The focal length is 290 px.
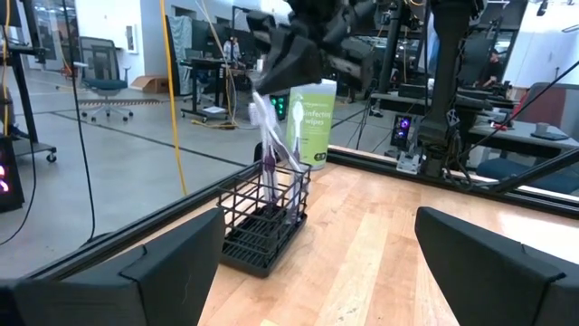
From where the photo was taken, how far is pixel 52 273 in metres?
0.30

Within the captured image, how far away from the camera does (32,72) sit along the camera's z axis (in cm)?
479.0

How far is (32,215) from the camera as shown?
5.841 ft

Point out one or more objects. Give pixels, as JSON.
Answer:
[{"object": "clear wrapper", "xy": [268, 146]}]

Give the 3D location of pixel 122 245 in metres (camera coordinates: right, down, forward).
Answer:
(-0.210, 0.099, 0.361)

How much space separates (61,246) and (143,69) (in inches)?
191.35

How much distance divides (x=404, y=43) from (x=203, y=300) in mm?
1502

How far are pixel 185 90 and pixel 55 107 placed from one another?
1744mm

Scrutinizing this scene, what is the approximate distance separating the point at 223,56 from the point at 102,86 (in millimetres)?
1720

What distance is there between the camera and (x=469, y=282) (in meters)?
0.08

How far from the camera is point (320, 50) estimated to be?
1.108ft

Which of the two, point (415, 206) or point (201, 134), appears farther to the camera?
point (201, 134)

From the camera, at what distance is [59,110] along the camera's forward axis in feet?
12.91

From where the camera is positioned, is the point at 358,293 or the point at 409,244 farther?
the point at 409,244

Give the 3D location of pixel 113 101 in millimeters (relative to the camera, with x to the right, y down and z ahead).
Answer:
(-2959, -1061, 4819)

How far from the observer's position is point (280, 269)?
0.37 meters

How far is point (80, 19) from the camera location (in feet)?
16.60

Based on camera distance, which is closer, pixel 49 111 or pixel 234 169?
pixel 234 169
